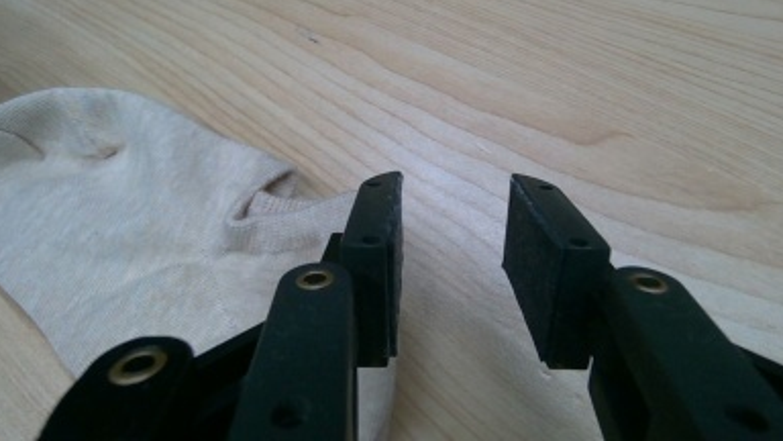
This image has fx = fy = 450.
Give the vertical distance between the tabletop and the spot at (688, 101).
0.000 metres.
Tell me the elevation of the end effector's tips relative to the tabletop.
0.033 metres.
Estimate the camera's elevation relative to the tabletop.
0.134 metres.
